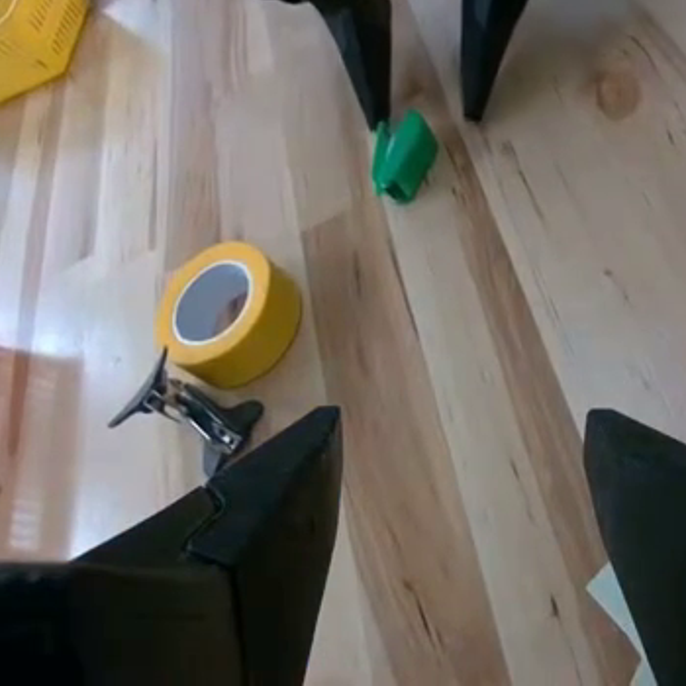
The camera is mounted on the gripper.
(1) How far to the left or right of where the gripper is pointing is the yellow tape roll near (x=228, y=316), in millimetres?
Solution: Left by 89 millimetres
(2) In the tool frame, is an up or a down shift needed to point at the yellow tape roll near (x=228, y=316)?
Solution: Down
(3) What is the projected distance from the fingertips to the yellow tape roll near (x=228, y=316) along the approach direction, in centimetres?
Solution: 16.5 centimetres
